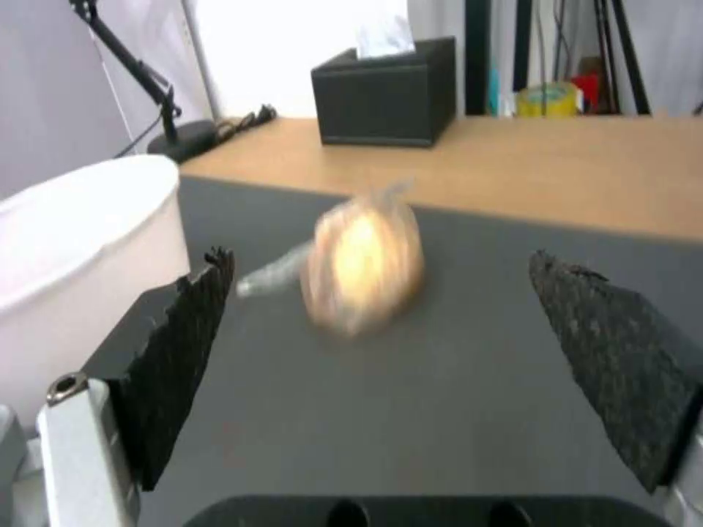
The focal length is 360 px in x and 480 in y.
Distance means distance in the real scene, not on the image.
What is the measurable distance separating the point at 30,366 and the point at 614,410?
33.5 cm

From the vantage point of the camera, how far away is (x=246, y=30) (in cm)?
78.7

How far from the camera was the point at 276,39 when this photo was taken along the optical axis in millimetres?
752

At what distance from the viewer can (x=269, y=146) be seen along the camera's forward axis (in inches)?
26.43

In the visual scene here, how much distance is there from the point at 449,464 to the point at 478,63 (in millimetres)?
627

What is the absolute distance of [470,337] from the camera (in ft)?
0.86

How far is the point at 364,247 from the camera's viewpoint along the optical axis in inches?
11.02

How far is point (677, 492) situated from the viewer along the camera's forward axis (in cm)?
7.3

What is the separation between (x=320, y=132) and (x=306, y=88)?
175 millimetres

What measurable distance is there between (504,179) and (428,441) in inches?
11.39

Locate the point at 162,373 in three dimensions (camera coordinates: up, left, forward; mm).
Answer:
(-20, 45, 84)

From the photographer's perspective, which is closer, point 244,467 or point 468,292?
point 244,467

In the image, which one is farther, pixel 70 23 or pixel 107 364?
pixel 70 23

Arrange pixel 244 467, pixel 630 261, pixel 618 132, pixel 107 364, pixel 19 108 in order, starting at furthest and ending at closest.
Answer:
pixel 19 108 > pixel 618 132 > pixel 630 261 > pixel 244 467 > pixel 107 364

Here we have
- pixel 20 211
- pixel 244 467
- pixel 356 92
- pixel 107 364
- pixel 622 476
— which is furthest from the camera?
pixel 356 92

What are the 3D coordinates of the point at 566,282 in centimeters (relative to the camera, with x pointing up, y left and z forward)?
(-0.5, -6.2, 10.3)

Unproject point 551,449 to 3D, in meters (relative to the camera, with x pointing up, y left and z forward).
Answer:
(-0.078, -0.111, 0.198)

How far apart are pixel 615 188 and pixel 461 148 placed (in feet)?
0.63

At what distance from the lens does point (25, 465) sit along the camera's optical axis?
0.238 ft

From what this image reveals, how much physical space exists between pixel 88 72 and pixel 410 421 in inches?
49.47

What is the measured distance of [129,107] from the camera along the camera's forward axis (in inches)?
42.83

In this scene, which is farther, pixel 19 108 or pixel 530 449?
pixel 19 108

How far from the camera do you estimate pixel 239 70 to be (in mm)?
847
